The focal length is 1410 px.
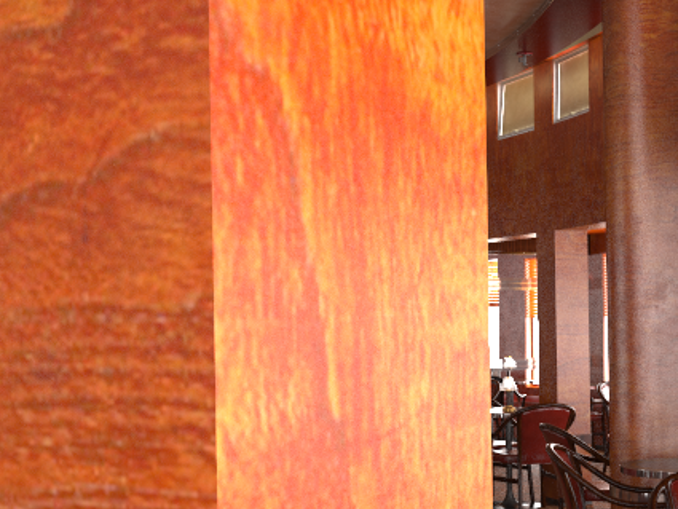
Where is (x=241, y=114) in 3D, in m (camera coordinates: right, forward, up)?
(-0.06, 0.95, 0.09)

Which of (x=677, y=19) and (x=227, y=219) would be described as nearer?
(x=227, y=219)

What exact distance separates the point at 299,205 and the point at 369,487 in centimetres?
22

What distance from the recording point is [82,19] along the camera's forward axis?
39.4 inches

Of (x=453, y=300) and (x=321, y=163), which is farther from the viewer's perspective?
(x=453, y=300)

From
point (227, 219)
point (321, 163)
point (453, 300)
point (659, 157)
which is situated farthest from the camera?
point (659, 157)

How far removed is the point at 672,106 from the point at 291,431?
6.57 meters

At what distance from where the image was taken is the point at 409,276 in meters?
1.09

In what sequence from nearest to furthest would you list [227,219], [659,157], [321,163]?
[227,219] < [321,163] < [659,157]

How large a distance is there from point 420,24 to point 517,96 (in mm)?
10235

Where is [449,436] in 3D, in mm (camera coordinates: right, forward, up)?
(89, 1130, -146)

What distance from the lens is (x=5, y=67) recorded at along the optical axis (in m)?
1.05

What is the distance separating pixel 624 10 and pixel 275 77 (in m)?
6.61

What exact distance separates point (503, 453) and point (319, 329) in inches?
358

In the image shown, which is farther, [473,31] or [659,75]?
[659,75]

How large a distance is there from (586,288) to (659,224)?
334 cm

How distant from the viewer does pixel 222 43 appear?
0.93 meters

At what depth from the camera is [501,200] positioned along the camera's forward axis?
1136 centimetres

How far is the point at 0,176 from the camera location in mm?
1053

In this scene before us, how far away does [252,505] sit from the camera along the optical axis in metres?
0.94

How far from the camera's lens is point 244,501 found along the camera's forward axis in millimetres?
932

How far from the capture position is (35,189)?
3.37 ft

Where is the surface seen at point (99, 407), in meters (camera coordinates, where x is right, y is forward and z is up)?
(-0.17, 0.98, -0.11)
